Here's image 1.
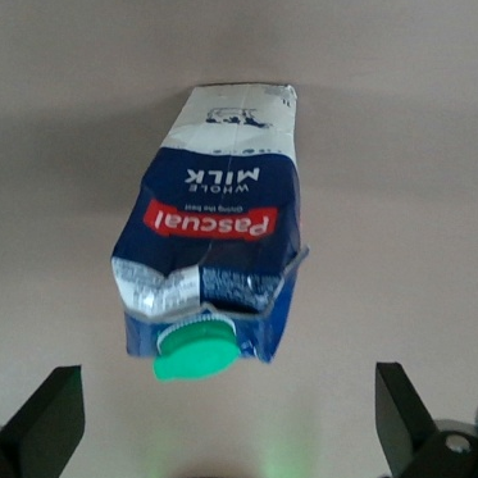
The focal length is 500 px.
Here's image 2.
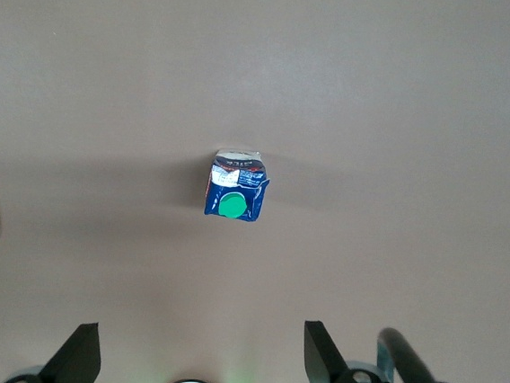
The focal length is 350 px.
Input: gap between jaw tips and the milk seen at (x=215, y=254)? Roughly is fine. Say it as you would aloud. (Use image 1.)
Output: four centimetres
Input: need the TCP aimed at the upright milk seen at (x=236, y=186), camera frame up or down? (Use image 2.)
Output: up
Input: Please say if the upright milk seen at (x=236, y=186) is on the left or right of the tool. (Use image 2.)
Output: right
